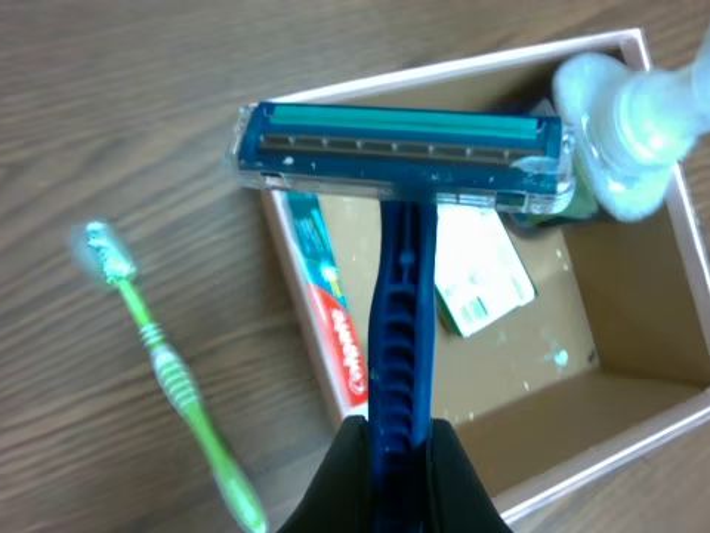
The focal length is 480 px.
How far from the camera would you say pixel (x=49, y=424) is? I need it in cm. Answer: approximately 25.9cm
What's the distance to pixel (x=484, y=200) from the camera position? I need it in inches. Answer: approximately 2.8in
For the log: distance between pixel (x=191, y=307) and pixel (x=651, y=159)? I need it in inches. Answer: approximately 9.4in
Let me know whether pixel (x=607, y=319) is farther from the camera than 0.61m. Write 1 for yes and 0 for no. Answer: 0
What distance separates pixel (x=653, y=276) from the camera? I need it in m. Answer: approximately 0.245m
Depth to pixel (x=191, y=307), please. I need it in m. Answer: approximately 0.274m
